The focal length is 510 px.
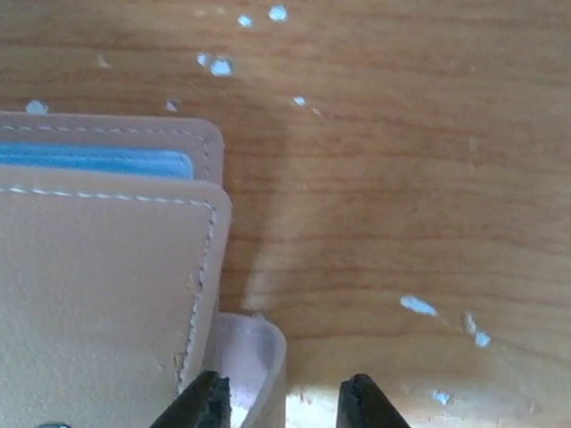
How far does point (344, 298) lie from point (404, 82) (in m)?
0.045

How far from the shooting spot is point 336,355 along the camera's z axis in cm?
11.0

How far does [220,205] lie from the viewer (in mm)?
85

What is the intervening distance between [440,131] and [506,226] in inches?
0.90

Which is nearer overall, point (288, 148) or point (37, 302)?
point (37, 302)

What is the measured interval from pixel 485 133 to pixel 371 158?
2.2cm

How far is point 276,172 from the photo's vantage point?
0.343 feet

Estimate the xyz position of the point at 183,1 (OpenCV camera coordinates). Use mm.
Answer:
(-20, -42, 101)

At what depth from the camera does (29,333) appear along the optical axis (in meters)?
0.083

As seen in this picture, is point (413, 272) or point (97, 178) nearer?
point (97, 178)

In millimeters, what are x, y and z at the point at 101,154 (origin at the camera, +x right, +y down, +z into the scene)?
(-34, -11, 94)

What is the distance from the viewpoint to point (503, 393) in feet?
0.349

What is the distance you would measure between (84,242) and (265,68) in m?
0.048

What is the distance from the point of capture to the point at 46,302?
82mm

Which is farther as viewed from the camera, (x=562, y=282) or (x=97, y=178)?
(x=562, y=282)

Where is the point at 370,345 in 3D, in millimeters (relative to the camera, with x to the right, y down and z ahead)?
(18, 28, 109)

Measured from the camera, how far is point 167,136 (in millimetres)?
98

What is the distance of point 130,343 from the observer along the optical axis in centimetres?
8.8

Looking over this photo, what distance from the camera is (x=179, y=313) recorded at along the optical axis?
0.293ft

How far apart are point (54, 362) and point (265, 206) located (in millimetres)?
49
